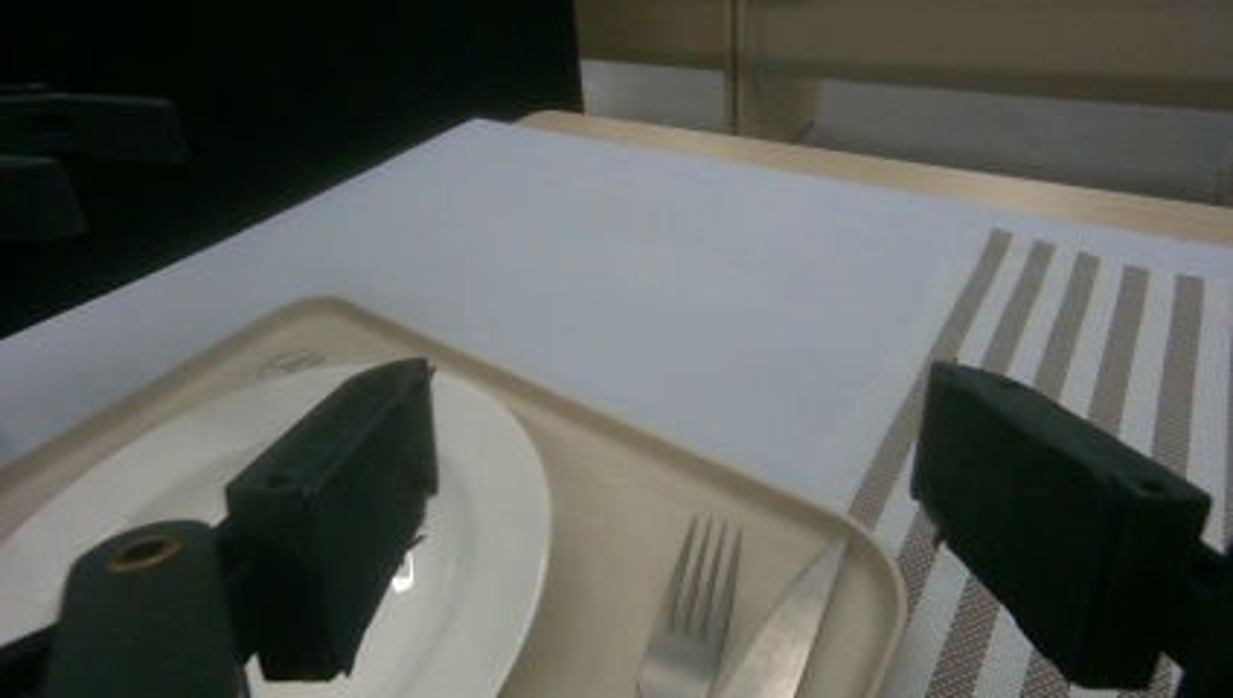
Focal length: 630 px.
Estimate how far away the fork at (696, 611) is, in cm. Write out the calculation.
Physical span ≈ 2.2 cm
Edge pixels: (666, 604), (728, 619)
Span in the image = sqrt((728 - 666)^2 + (619 - 604)^2) = 64 px
Depth = focal length * physical span / span in the image = 630 * 2.2 / 64 = 21.7 cm
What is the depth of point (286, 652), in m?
0.066
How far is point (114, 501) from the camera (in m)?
0.270
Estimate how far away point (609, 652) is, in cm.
21.3
